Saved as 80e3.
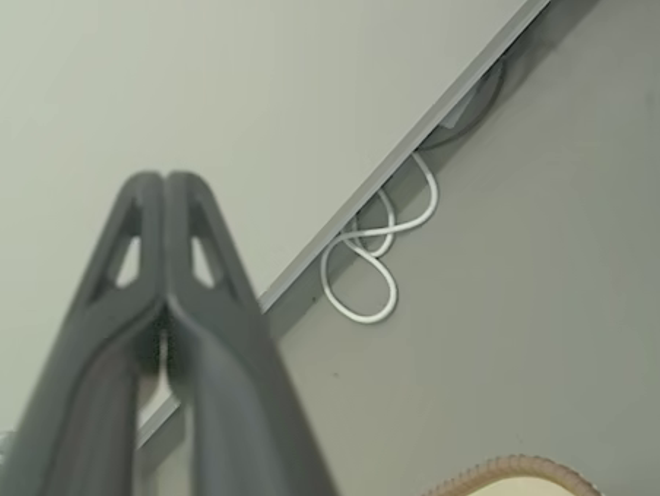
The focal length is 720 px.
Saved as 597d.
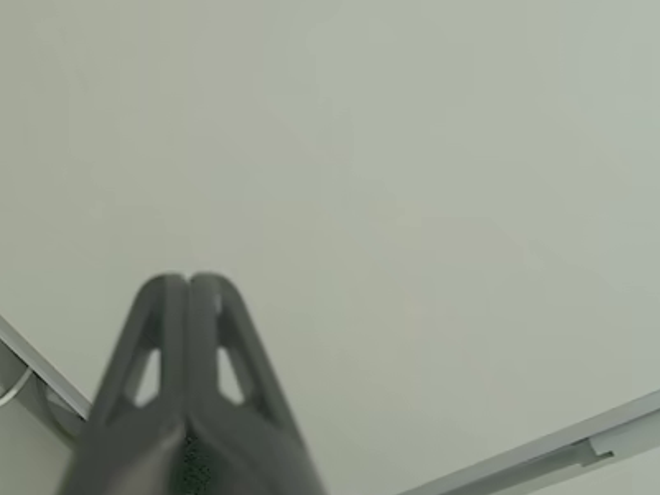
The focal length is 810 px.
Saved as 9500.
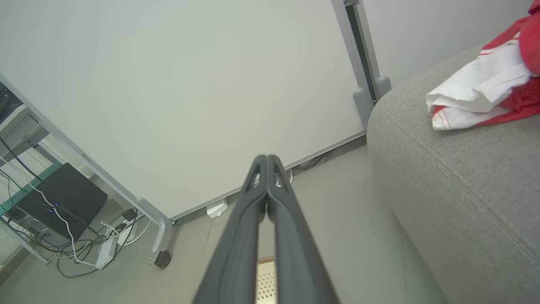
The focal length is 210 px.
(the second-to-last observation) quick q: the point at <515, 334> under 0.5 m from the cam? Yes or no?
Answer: No.
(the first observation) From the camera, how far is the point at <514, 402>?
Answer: The depth is 0.678 m.
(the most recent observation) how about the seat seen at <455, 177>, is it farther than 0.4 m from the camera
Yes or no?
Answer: No.
